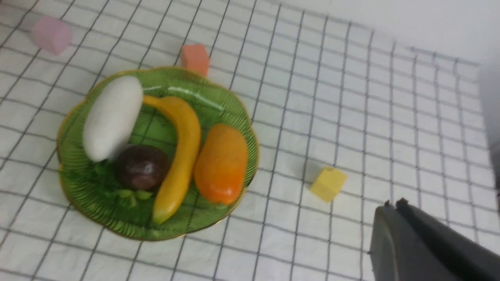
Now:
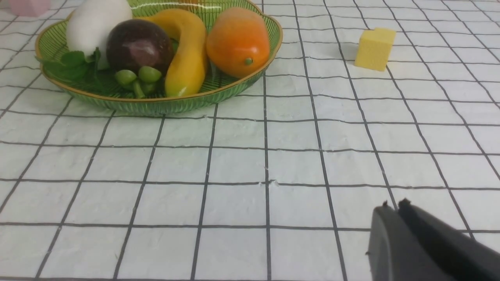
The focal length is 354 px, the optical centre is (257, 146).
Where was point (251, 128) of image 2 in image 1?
[209, 252]
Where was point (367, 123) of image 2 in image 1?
[293, 264]
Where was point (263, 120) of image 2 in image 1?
[220, 244]
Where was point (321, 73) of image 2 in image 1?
[280, 196]
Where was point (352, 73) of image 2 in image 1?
[303, 200]
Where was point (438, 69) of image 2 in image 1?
[369, 209]
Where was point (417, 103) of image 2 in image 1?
[336, 249]
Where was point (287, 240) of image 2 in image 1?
out of view
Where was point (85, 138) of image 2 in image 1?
[85, 239]
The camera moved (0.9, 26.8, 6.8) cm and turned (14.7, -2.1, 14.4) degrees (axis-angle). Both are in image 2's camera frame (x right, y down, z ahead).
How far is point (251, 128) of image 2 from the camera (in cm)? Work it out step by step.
Match in image 1: (209, 252)
Lens distortion: small
Corrected for the turn = (209, 252) rotated by (-14.7, 2.1, -14.4) degrees = (260, 369)
Disparity in y = 369 − 128 = 241 px
Pixels from centre = 369 − 146 = 223 px
Depth = (focal length × move down − pixels from centre × move ahead) / disparity = (354 × 26.8 − 223 × 6.8) / 241 = (9487.2 − 1516.4) / 241 = 7970.8 / 241 = 33.1 cm
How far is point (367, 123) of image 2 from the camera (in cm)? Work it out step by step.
Match in image 1: (293, 264)
Lens distortion: small
Corrected for the turn = (293, 264) rotated by (-14.7, 2.1, -14.4) degrees = (356, 360)
Disparity in y = 360 − 123 = 237 px
Pixels from centre = 360 − 146 = 214 px
Depth = (focal length × move down − pixels from centre × move ahead) / disparity = (354 × 26.8 − 214 × 6.8) / 237 = (9487.2 − 1455.2) / 237 = 8032 / 237 = 33.9 cm
